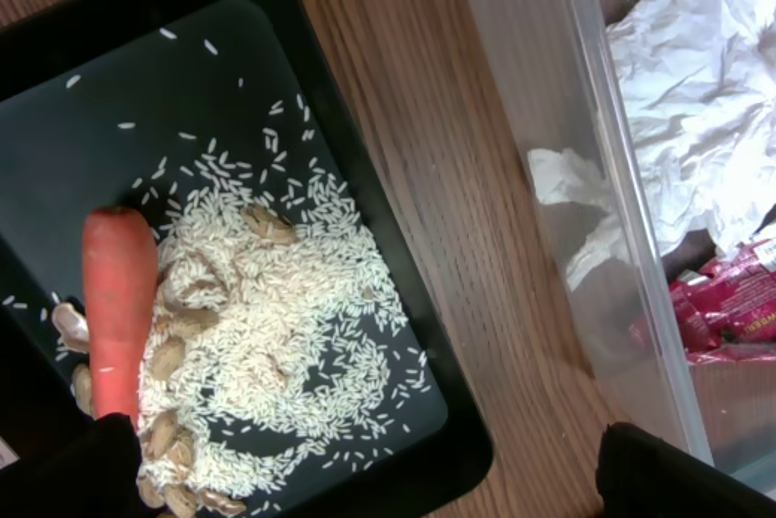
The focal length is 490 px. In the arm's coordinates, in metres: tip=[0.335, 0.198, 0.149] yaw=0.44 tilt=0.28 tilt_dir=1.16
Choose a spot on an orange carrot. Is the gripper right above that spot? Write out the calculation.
Orange carrot: at (120, 306)
Where the gripper would land: (303, 255)
Offset right in the picture ≈ -0.079 m
Offset up in the picture ≈ -0.014 m
Picture right, in the arm's axes = (cos(yaw), sin(yaw)) = (cos(0.44), sin(0.44)) = (0.905, 0.426)
Picture up, in the arm's axes = (-sin(yaw), cos(yaw)) = (-0.426, 0.905)
Move = offset right × picture right + offset up × picture up = -0.079 × (0.905, 0.426) + (-0.014) × (-0.426, 0.905) = (-0.066, -0.046) m
Target = tip + move = (0.335, 0.198) + (-0.066, -0.046) = (0.269, 0.152) m
Length of the move = √((-0.066)² + (-0.046)²) = 0.080 m
Lined up (within 0.02 m)? 0.080 ≥ 0.02, so no
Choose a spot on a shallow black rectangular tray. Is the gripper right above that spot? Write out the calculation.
Shallow black rectangular tray: at (41, 135)
Where the gripper would land: (303, 255)
Offset right in the picture ≈ -0.110 m
Offset up in the picture ≈ 0.057 m
Picture right, in the arm's axes = (cos(yaw), sin(yaw)) = (cos(0.44), sin(0.44)) = (0.905, 0.426)
Picture up, in the arm's axes = (-sin(yaw), cos(yaw)) = (-0.426, 0.905)
Move = offset right × picture right + offset up × picture up = -0.110 × (0.905, 0.426) + 0.057 × (-0.426, 0.905) = (-0.124, 0.005) m
Target = tip + move = (0.335, 0.198) + (-0.124, 0.005) = (0.211, 0.203) m
Length of the move = √((-0.124)² + 0.005²) = 0.124 m
Lined up (within 0.02 m)? 0.124 ≥ 0.02, so no
